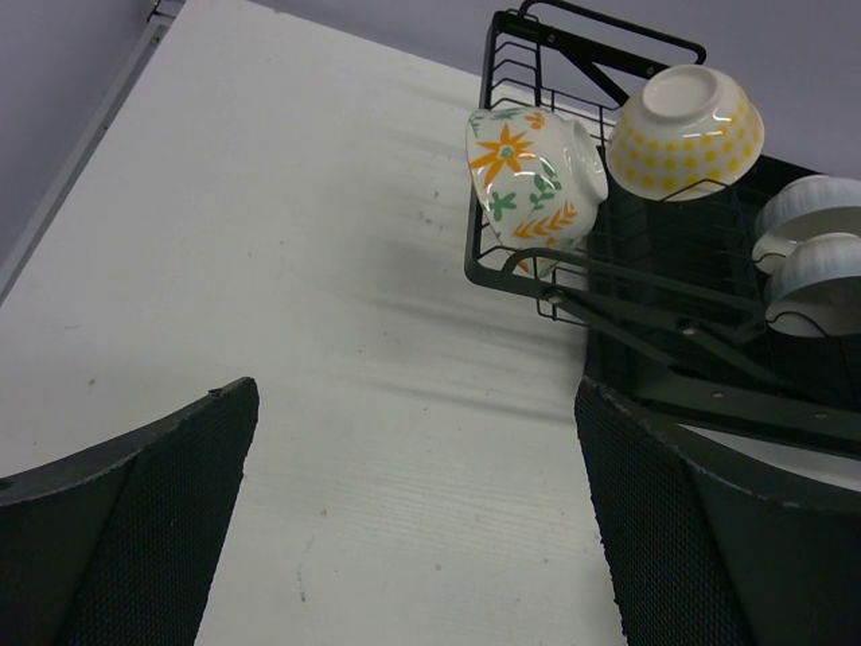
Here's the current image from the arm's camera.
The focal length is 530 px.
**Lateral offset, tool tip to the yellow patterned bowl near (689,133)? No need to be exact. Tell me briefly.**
195 mm to the right, approximately.

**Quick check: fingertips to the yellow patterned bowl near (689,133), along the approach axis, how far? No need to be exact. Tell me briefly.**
That'd be 280 mm.

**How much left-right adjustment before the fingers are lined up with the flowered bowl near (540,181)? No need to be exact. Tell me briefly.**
68 mm to the right, approximately.

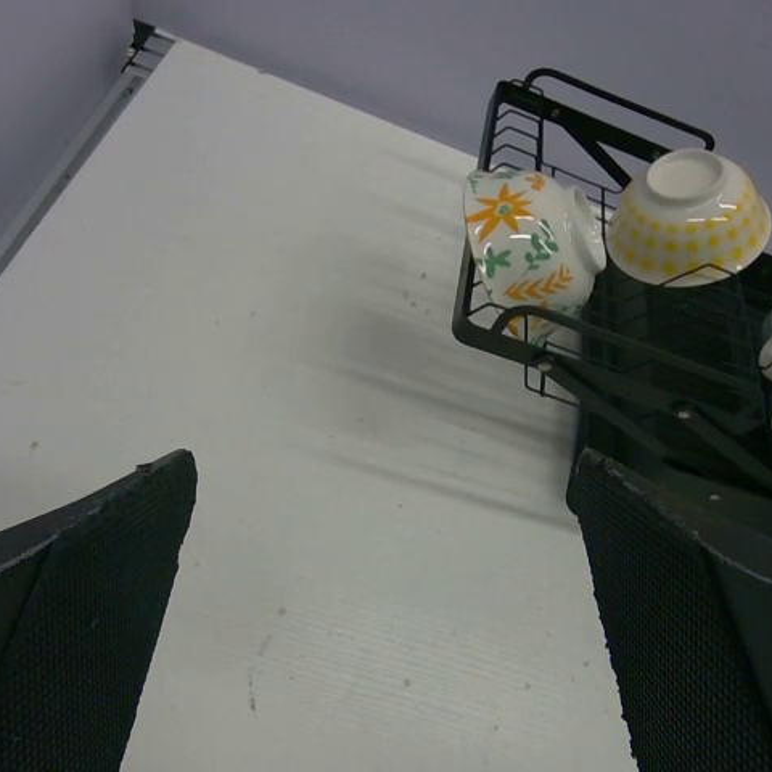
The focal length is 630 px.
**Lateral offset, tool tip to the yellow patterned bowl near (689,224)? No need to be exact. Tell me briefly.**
206 mm to the right, approximately.

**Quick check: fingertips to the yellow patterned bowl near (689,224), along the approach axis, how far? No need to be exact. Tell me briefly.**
That'd be 300 mm.

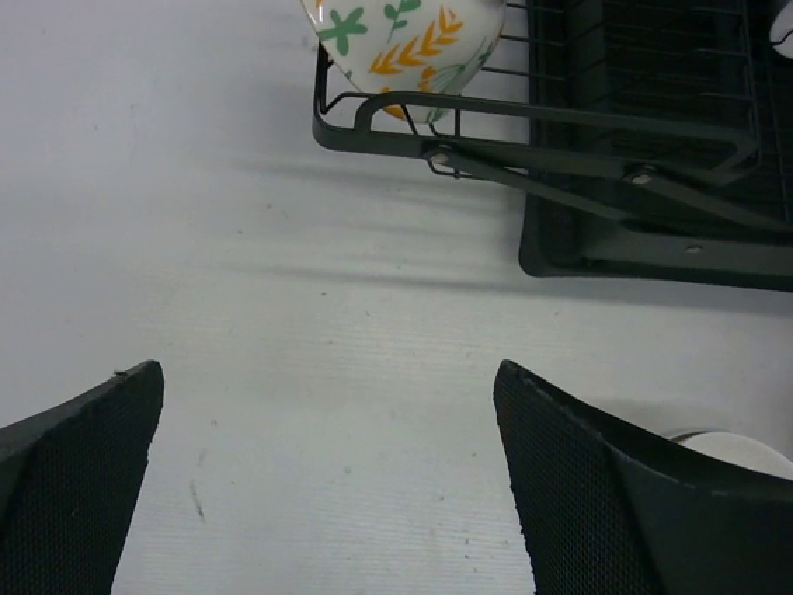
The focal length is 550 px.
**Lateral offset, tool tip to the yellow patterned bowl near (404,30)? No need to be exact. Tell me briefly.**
30 mm to the right, approximately.

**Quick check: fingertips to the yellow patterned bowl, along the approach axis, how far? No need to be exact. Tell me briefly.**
That'd be 147 mm.

